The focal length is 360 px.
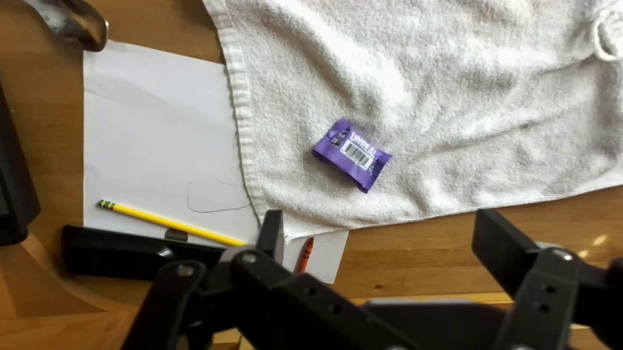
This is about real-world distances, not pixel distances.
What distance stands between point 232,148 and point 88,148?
0.140m

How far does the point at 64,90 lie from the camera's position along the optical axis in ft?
1.091

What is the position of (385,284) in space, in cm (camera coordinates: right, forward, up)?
(8.5, 42.8, -12.8)

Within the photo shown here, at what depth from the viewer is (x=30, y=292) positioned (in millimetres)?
390

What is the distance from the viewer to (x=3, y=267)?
37.9 centimetres

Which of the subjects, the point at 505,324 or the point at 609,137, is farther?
the point at 609,137

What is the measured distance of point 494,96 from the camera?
34.9 cm

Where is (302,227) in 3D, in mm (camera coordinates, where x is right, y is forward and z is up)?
(-12, 393, -55)

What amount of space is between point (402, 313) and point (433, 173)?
0.306 metres

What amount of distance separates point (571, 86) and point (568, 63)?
27mm

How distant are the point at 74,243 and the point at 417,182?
0.358 m

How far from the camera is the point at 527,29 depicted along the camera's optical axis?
32.9cm

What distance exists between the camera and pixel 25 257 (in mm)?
375

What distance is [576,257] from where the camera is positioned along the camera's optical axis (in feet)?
0.380

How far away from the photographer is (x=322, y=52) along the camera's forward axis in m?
0.319

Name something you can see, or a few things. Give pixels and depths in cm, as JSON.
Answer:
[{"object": "paper", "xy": [155, 121], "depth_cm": 34.5}, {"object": "white towel", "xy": [463, 96], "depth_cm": 35.0}]

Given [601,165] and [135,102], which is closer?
[135,102]

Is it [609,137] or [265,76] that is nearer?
[265,76]
